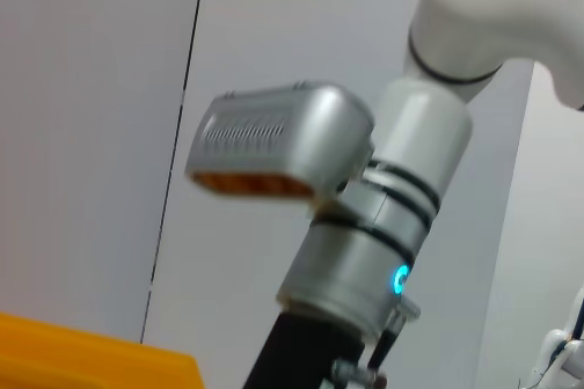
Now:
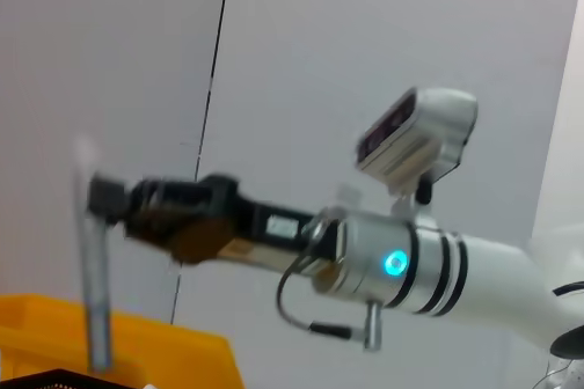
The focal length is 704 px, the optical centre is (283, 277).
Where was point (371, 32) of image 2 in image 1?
[341, 55]
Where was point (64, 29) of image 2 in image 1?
[32, 47]
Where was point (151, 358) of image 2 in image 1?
[116, 377]
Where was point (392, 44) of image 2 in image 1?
[361, 66]
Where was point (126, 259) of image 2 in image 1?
[95, 277]
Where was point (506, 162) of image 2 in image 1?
[473, 183]
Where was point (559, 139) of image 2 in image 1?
[528, 160]
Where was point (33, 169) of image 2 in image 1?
out of view
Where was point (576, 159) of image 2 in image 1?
[545, 179]
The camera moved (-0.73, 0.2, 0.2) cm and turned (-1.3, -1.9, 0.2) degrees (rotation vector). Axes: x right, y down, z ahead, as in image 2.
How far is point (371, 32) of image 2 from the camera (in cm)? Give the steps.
Same point in image 1: (341, 55)
Lens distortion: small
Without the rotation = (341, 55) rotated by (1.3, 1.9, -0.2) degrees = (364, 36)
Shift in x = 364 - 371 = -7 px, too small to triangulate
Depth ≈ 81.0 cm
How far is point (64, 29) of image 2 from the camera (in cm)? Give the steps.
Same point in image 1: (32, 47)
Lens distortion: small
Without the rotation = (32, 47) rotated by (1.3, 1.9, -0.2) degrees = (55, 33)
Shift in x = 55 - 64 = -9 px, too small to triangulate
Depth ≈ 60.3 cm
